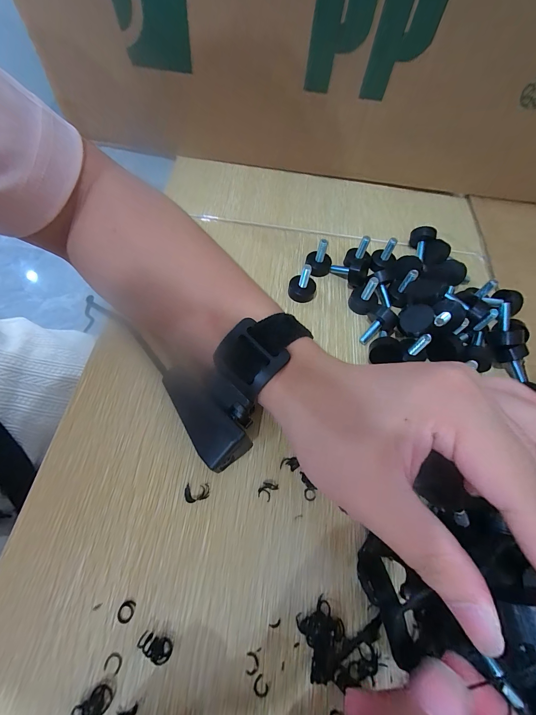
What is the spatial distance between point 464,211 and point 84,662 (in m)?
0.512

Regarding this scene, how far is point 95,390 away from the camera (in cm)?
21.7

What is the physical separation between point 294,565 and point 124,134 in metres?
0.456

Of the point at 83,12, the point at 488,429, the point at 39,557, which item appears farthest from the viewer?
the point at 83,12

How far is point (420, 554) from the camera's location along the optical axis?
11.0 centimetres

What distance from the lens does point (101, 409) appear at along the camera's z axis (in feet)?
0.696

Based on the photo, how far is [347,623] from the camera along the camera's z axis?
0.166 m

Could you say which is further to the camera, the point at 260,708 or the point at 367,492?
the point at 260,708

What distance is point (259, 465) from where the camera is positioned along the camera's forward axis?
202 mm

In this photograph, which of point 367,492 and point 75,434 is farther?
point 75,434

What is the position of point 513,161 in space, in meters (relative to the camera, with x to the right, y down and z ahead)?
(0.288, -0.230, 0.347)

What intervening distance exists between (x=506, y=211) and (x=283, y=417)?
401 mm

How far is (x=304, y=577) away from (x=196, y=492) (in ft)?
0.268

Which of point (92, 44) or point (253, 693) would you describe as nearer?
point (253, 693)

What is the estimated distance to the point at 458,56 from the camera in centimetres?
23.9

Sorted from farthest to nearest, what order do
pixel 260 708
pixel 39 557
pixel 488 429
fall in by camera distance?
pixel 39 557
pixel 260 708
pixel 488 429

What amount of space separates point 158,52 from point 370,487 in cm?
40.7

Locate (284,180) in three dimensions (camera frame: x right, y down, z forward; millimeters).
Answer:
(20, -219, 366)

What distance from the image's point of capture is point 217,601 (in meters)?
0.167

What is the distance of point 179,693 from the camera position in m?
0.148

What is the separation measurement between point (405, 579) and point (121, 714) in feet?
0.533

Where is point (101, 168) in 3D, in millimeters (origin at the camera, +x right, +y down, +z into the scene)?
(-116, -132, 206)

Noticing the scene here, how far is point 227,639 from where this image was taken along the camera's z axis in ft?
0.523
